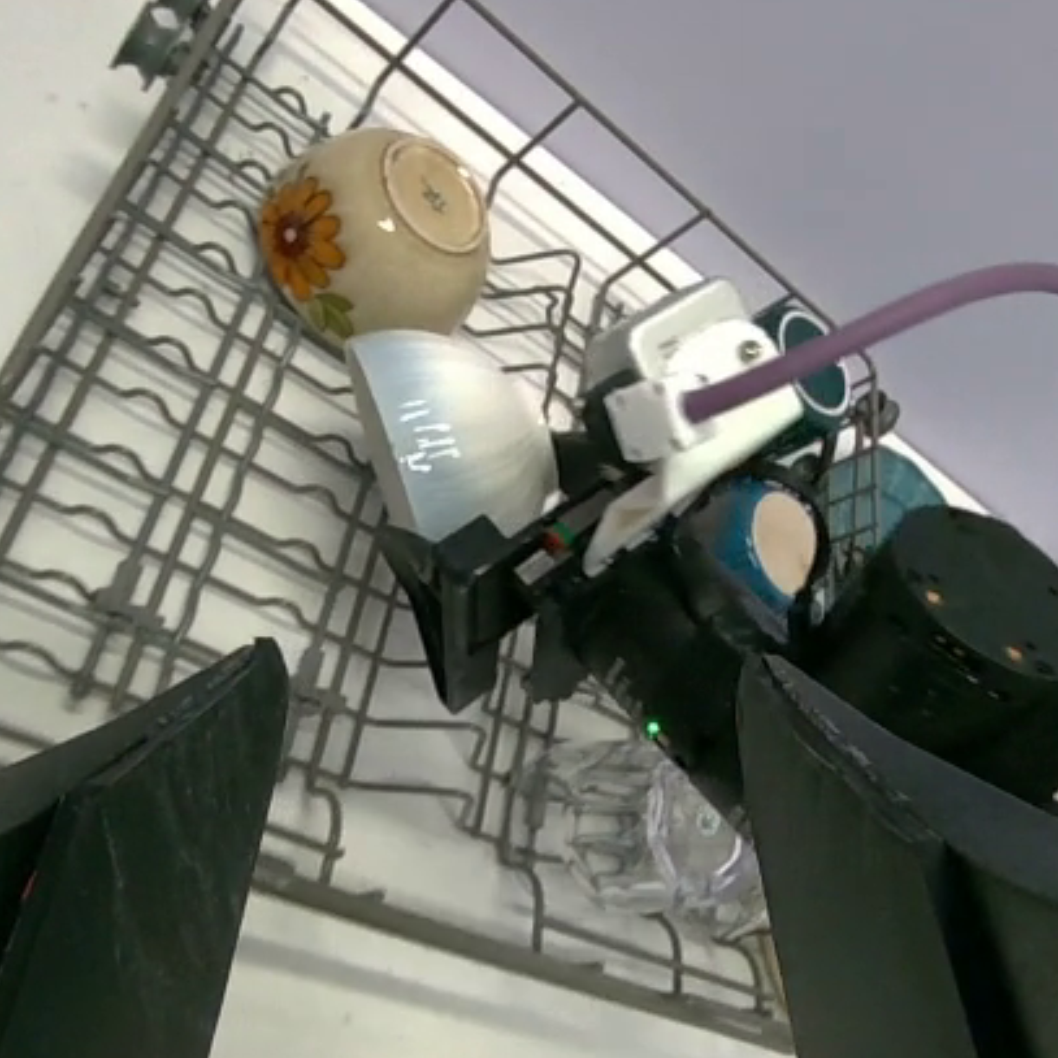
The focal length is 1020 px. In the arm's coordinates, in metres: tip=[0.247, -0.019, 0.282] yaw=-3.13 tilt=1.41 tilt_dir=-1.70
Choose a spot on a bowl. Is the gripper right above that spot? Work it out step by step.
Bowl: pixel (373, 219)
Going straight down, the gripper lands at: (10, 887)
Gap right in the picture ≈ 0.064 m
Gap up in the picture ≈ 0.285 m
Picture right, in the arm's axes = (cos(yaw), sin(yaw)) = (cos(-3.13), sin(-3.13)) = (-1.000, -0.012)
Picture up, in the arm's axes = (-sin(yaw), cos(yaw)) = (0.012, -1.000)
Move = gap right · picture right + gap up · picture up = 0.064 · (-1.000, -0.012) + 0.285 · (0.012, -1.000) = (-0.061, -0.286) m
Goal = tip + move = (0.247, -0.019) + (-0.061, -0.286) = (0.186, -0.305) m
Distance to move = √((-0.061)² + (-0.286)²) = 0.292 m
Lined up (within 0.02 m)? 0.292 ≥ 0.02, so no
